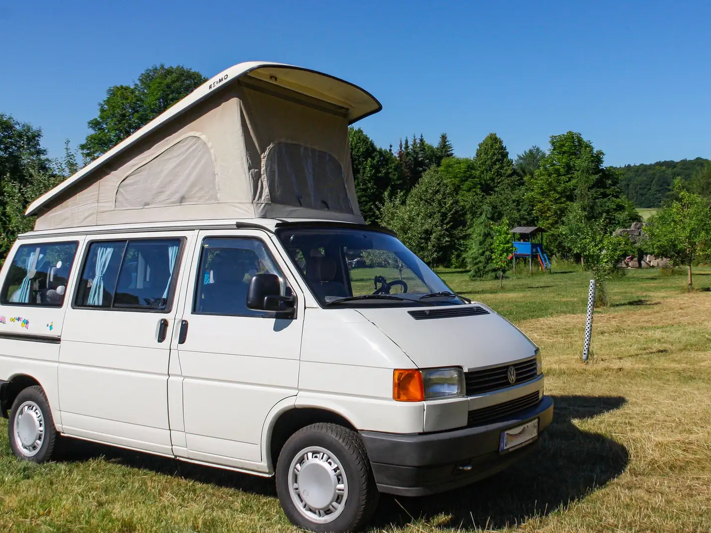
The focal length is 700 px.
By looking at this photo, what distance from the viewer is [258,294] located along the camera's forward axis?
477 cm

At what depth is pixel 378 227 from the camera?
6294 mm

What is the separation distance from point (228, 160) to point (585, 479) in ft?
13.2

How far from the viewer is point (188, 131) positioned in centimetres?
642

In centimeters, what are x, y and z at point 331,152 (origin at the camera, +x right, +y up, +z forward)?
(-25, 117, 725)

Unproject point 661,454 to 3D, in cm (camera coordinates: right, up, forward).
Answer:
(274, -168, 625)

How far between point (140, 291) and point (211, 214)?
88 cm

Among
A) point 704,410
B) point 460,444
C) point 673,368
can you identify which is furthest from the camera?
point 673,368

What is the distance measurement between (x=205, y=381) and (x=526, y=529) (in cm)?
247

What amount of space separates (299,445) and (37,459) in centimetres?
327

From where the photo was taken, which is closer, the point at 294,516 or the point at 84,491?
the point at 294,516

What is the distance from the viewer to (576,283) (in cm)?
3630

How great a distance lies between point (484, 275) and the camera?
45223 millimetres

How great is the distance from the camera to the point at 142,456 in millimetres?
6919

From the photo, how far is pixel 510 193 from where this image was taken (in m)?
78.4

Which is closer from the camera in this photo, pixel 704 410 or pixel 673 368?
pixel 704 410

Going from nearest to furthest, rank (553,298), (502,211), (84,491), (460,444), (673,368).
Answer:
(460,444) → (84,491) → (673,368) → (553,298) → (502,211)

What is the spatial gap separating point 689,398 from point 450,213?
166ft

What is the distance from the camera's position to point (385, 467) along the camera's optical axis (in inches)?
171

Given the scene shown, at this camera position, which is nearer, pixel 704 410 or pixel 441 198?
pixel 704 410

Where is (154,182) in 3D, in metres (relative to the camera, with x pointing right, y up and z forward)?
(-1.88, 0.78, 6.61)

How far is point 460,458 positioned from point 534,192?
7088cm

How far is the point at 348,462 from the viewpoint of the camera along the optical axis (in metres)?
4.45
